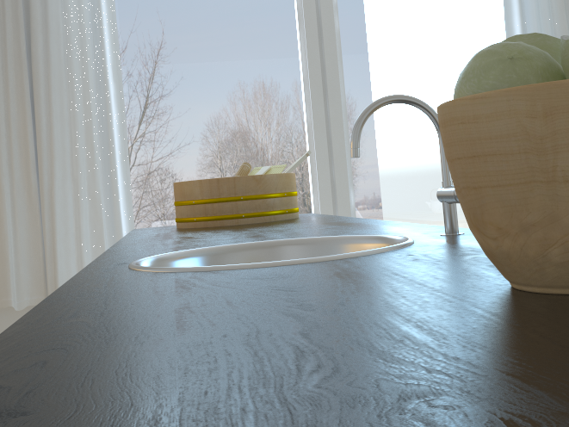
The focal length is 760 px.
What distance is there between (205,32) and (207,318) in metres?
3.29

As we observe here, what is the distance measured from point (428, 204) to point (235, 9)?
1.38 meters

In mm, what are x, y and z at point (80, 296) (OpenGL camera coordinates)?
(-200, -81, -761)

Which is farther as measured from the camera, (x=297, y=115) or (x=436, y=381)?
(x=297, y=115)

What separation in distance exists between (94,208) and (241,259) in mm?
2303

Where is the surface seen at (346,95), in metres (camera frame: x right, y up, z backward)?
(0.31, 0.60, -3.80)

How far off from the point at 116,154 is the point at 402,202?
4.68 feet

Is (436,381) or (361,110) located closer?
(436,381)

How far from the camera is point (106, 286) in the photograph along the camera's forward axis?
836mm

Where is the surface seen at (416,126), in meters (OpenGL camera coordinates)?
(0.67, 0.44, -3.85)

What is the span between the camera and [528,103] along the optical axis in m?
0.48

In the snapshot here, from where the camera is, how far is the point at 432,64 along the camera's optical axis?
3860 mm

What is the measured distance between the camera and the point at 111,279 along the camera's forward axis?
2.98 feet

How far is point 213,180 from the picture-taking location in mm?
2175

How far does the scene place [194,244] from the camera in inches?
56.1

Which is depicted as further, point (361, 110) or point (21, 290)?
point (361, 110)

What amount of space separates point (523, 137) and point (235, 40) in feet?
11.0

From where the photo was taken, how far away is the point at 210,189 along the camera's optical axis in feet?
7.14

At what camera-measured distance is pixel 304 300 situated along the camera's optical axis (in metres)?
0.61

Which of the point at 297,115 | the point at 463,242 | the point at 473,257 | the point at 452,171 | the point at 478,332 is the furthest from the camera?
the point at 297,115

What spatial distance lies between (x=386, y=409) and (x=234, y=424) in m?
0.06

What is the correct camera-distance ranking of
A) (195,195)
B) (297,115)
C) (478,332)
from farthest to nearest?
(297,115), (195,195), (478,332)

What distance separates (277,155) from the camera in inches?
148
